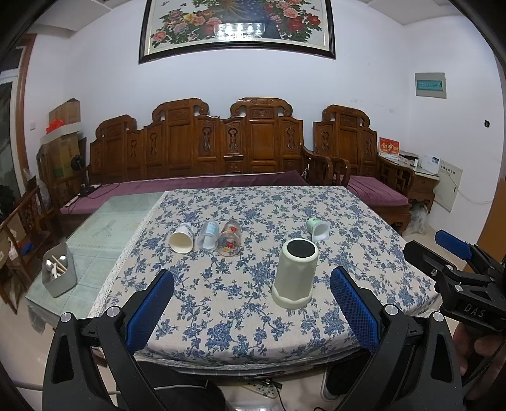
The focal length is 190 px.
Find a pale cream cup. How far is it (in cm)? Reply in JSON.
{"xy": [296, 273], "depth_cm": 33.1}
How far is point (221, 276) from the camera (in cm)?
45.9
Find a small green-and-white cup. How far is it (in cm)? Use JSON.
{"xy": [318, 229], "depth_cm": 58.0}
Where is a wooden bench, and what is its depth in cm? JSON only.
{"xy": [202, 149], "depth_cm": 152.7}
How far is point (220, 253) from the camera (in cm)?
52.6
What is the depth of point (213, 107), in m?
1.448
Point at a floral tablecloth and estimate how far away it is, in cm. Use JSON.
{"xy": [221, 303], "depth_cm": 38.6}
